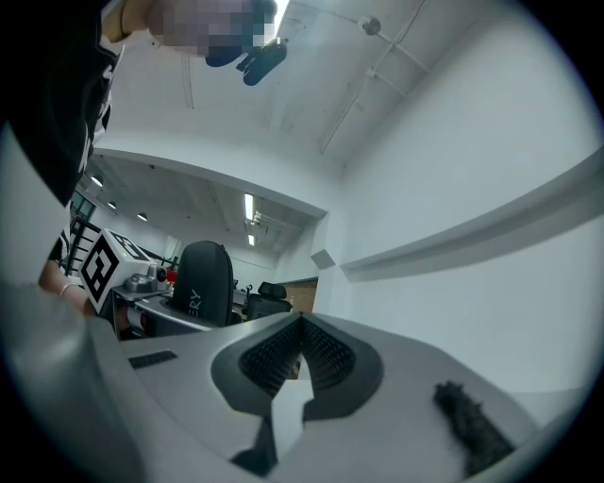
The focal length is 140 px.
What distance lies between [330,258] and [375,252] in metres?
0.542

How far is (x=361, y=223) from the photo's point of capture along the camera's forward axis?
1.322 meters

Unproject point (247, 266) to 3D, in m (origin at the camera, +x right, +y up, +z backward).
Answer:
(-2.596, -1.235, -6.314)

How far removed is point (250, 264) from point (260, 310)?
5.163 meters

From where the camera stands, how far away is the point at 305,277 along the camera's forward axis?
264.6cm

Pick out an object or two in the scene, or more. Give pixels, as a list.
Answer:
- held case [204, 278]

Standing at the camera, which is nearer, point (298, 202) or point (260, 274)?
point (298, 202)

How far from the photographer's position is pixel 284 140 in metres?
1.988

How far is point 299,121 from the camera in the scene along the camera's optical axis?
185.2 cm

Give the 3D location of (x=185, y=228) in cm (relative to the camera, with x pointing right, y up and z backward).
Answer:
(-579.3, 55.9, -579.5)

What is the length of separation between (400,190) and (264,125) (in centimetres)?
229.6

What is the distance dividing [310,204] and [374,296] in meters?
1.246

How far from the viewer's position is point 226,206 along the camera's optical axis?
15.234 feet

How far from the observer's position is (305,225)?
4076 mm

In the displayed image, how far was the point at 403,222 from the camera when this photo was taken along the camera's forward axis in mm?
838

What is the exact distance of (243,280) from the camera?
607.2cm

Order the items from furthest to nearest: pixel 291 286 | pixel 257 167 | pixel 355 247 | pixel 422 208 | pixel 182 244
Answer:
pixel 182 244 → pixel 291 286 → pixel 257 167 → pixel 355 247 → pixel 422 208

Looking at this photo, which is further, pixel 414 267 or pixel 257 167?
pixel 257 167
